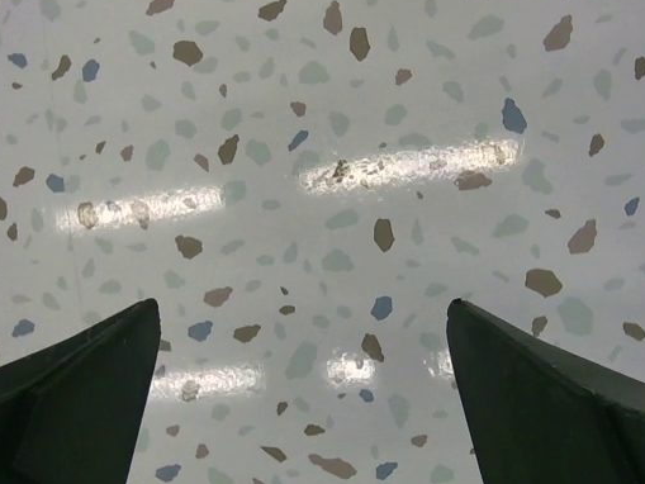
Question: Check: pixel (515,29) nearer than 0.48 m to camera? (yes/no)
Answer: Yes

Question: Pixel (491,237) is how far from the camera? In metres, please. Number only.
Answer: 0.302

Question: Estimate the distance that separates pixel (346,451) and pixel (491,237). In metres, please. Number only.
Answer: 0.162

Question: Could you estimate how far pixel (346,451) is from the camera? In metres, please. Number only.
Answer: 0.316

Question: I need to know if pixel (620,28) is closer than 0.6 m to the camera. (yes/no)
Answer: Yes

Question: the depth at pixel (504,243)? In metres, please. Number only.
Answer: 0.300

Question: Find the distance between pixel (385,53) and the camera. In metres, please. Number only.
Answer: 0.308

